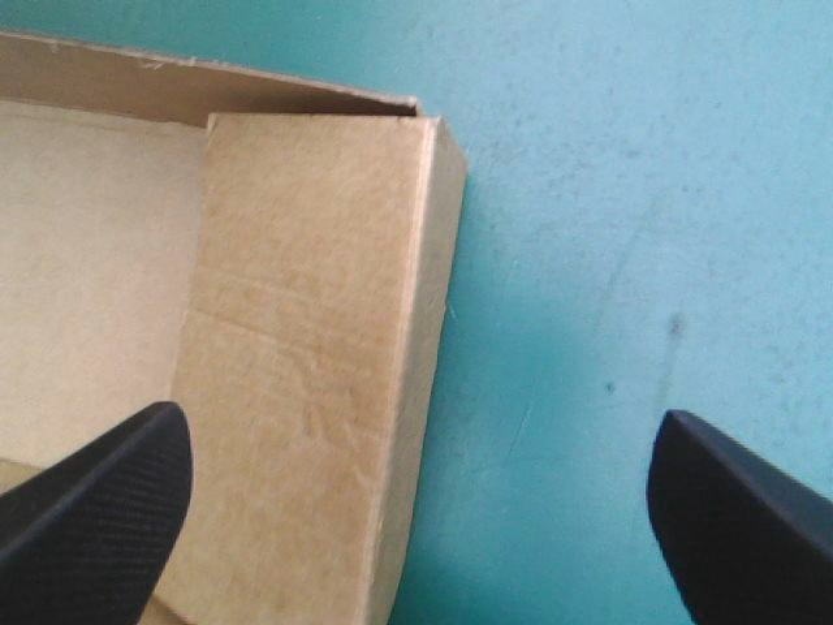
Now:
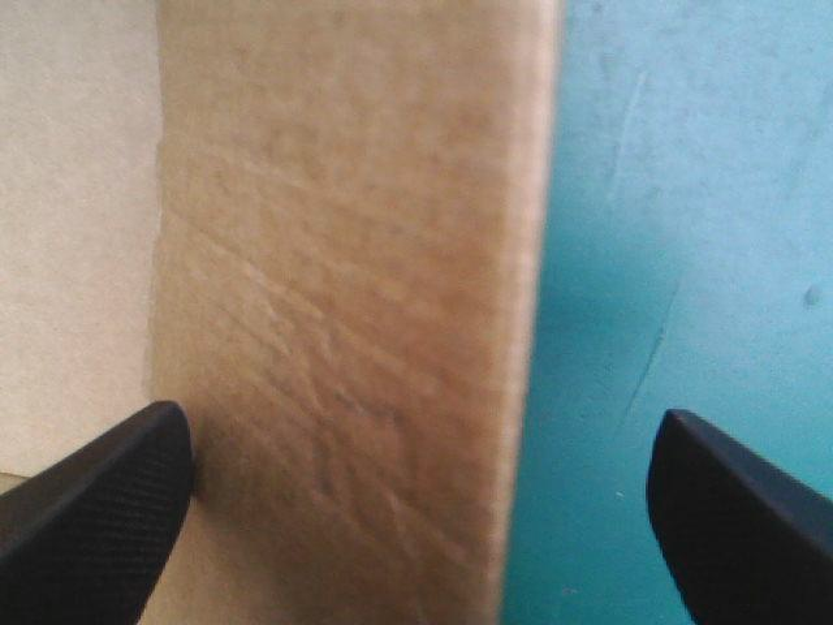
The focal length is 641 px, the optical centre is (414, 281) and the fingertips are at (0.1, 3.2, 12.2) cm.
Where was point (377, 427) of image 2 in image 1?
[340, 397]
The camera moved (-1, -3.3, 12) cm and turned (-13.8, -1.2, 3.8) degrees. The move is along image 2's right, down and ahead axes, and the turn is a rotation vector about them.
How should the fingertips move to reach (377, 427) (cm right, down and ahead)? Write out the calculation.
In image 1: (340, 397)
Lens distortion: small
With the camera's turn undone = (340, 397) rotated by (13.8, 1.2, -3.8) degrees = (357, 245)
Disparity in y = 245 - 427 = -182 px
Pixels from centre = 245 - 281 = -36 px
Depth = (focal length * move down - pixels from centre * move ahead) / disparity = (641 * (-3.3) - (-36) * 12) / (-182) = (-2115.3 - (-432)) / (-182) = -1683.3 / (-182) = 9.2 cm
Right of the camera = (x - centre x) * depth / focal length = (377 - 414) * 9.2 / 641 = -0.5 cm
Down from the camera = (y - centre y) * depth / focal length = (427 - 281) * 9.2 / 641 = 2.1 cm
From the fingertips = (right, down, depth) - fingertips = (-0.5, 2.1, 9.2) - (0.1, 3.2, 12.2) = (-0.6, -1.1, -3.0) cm
Would closing now pinch that exact spot? no
